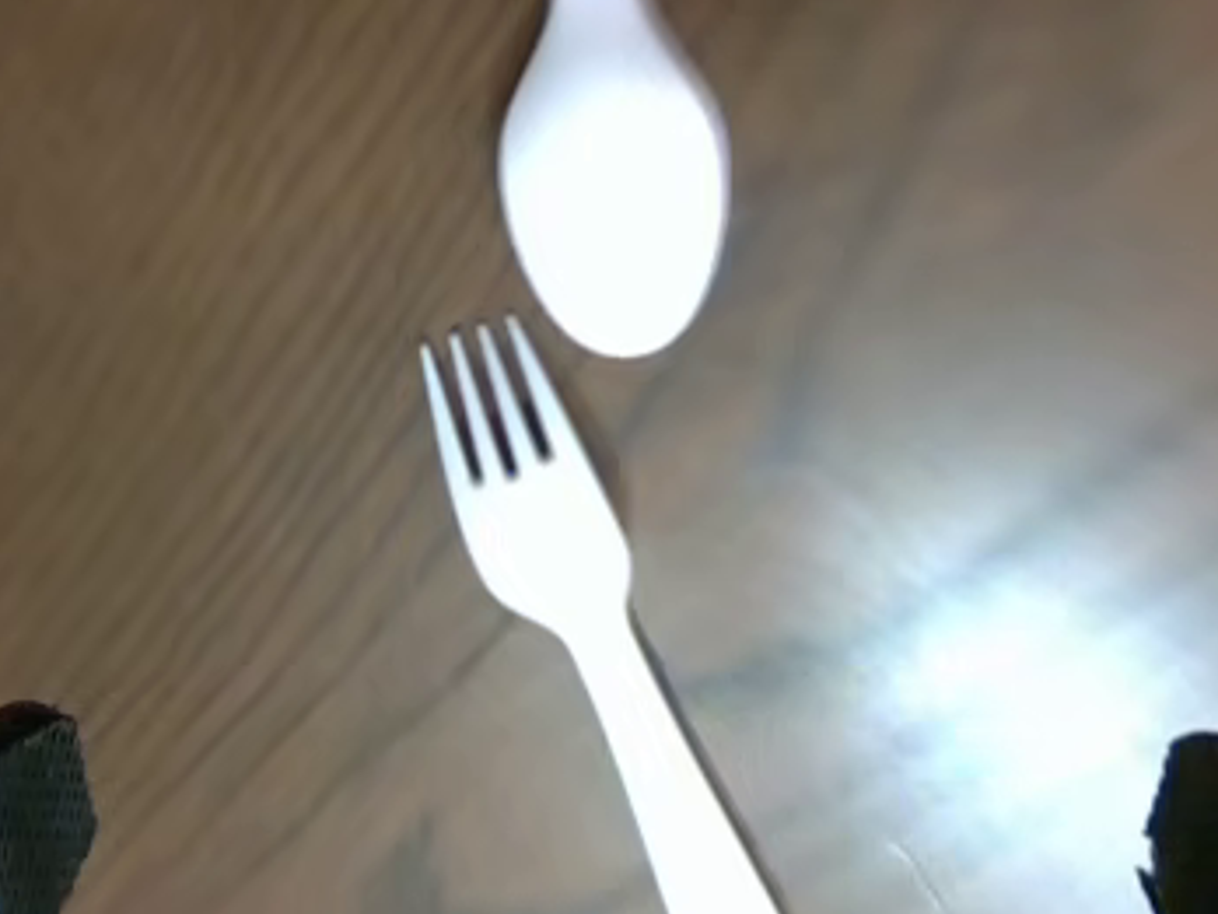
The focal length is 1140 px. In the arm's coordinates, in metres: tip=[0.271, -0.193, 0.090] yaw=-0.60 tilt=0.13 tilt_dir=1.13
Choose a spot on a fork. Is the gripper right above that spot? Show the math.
Fork: pixel (544, 541)
Where the gripper would land: (625, 426)
Gap right in the picture: about -0.013 m
Gap up in the picture: about -0.018 m
Picture right, in the arm's axes = (cos(yaw), sin(yaw)) = (cos(-0.60), sin(-0.60)) = (0.825, -0.565)
Picture up, in the arm's axes = (-sin(yaw), cos(yaw)) = (0.565, 0.825)
Move = gap right * picture right + gap up * picture up = -0.013 * (0.825, -0.565) + (-0.018) * (0.565, 0.825) = (-0.021, -0.008) m
New position = tip + move = (0.271, -0.193) + (-0.021, -0.008) = (0.250, -0.201) m
Distance to move = sqrt((-0.021)^2 + (-0.008)^2) = 0.022 m
Lined up (within 0.02 m)? 0.022 >= 0.02, so no
